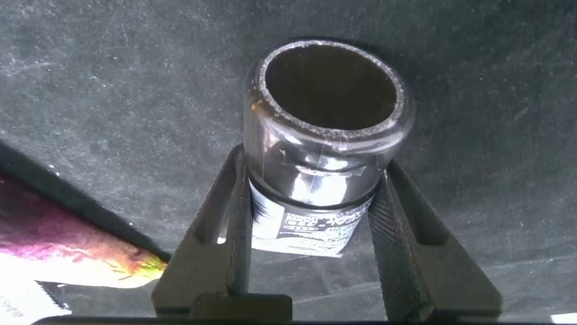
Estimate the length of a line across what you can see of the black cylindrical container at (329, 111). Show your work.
Physical size ≈ 7.6 cm
Edges: (315, 254), (336, 42)
Apparent size = √((336 − 315)² + (254 − 42)²) = 213 px
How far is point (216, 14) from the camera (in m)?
0.09
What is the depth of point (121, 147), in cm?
13.1
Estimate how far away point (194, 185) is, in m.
0.15
